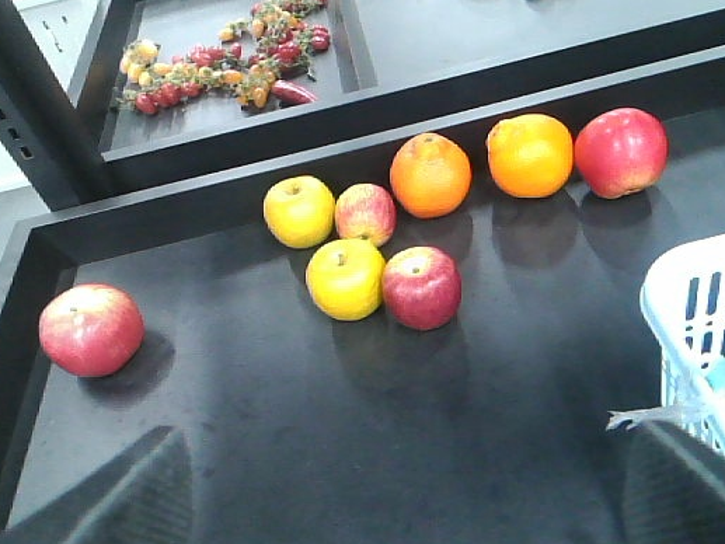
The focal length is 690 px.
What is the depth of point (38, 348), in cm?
74.8
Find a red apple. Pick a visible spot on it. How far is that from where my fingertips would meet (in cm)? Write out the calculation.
Where the fingertips would meet: at (412, 471), depth ≈ 12.0 cm
Red apple: at (93, 324), depth ≈ 66.3 cm
Ahead = object depth − fingertip depth = 66.3 − 12.0 = 54.3 cm
Right of the fingertips ≈ -30.1 cm
Down from the fingertips ≈ -0.5 cm
Total distance = √(ahead² + right² + down²) = √(54.3² + (-30.1)² + (-0.5)²) = 62.1 cm
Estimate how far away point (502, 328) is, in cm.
66.3
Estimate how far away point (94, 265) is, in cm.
84.1
